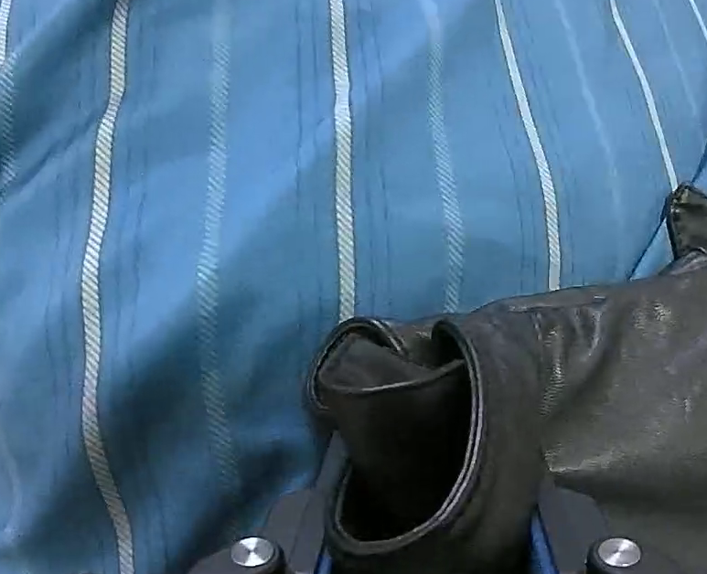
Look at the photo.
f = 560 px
Is the point at <363, 562> further back in the scene than the point at <293, 65>? (yes/no)
No.
Which is nearest the camera out of the point at <381, 178> and the point at <46, 268>?
The point at <46, 268>.
what is distance of the point at <77, 68> to the camera
14.5 centimetres.
